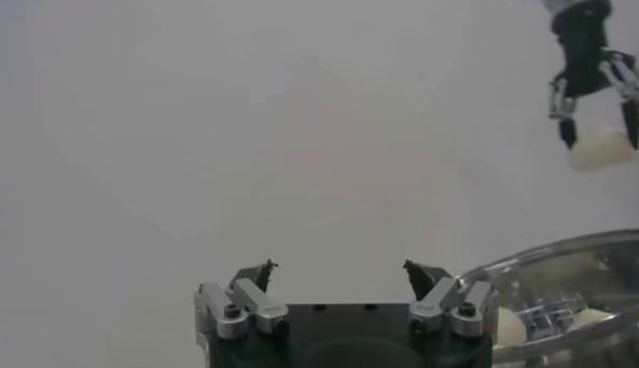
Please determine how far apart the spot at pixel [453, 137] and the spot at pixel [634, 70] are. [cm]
Around 31.8 cm, point to point.
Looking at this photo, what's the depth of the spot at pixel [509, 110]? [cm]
About 73.9 cm from the camera.
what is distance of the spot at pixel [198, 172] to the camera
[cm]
61.3 cm, roughly.
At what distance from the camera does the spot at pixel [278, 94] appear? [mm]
Estimated at 655 mm.
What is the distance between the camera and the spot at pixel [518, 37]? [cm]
Depth: 76.7 cm.
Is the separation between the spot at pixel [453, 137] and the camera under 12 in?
no
